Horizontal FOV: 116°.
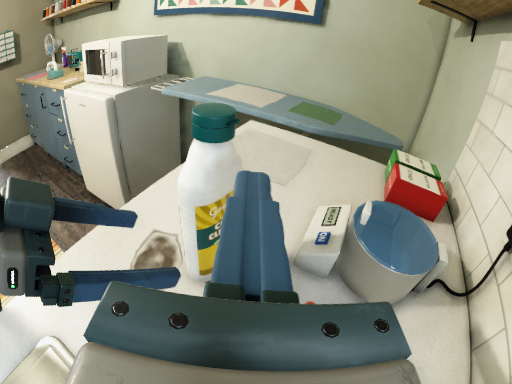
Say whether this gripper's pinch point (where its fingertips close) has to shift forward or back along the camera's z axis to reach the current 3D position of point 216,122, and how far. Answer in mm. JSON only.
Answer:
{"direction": "forward", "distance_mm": 30}

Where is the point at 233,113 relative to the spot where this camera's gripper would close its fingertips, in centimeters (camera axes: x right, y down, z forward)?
(-1.6, -6.0, 3.8)

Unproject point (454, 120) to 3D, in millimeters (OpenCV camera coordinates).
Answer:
(631, -227, 610)

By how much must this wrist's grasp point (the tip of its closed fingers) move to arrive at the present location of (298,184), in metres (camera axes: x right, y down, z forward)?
(0.090, -0.009, 0.348)

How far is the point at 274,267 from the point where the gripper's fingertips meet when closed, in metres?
0.088

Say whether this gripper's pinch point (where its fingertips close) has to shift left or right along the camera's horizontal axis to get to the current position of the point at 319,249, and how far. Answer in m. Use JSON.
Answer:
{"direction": "right", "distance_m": 0.086}

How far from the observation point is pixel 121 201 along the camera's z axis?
1460 millimetres

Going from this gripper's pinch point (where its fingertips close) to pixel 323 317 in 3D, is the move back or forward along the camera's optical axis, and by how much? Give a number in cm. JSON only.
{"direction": "back", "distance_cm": 11.0}

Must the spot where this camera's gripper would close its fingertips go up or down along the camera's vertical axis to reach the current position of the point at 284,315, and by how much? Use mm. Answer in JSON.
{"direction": "down", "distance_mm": 37}

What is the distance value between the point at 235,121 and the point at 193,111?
37 mm

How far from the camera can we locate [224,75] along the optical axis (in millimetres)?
1377

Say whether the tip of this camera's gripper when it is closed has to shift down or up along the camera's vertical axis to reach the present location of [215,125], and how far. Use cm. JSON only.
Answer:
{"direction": "up", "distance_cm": 4.8}

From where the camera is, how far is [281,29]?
1.098 meters

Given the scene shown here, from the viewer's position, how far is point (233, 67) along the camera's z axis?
132.6 centimetres

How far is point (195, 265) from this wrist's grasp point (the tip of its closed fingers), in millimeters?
165

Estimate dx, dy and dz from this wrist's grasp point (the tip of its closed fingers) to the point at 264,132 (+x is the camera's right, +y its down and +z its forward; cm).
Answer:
(2.7, -16.2, 53.6)

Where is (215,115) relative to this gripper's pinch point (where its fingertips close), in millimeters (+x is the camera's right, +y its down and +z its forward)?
(-30, -56, 29)

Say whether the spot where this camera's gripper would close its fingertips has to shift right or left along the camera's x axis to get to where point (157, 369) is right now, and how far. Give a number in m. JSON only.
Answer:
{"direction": "left", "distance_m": 0.017}

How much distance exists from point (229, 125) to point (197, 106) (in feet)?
0.126

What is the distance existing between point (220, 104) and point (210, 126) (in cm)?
3.5
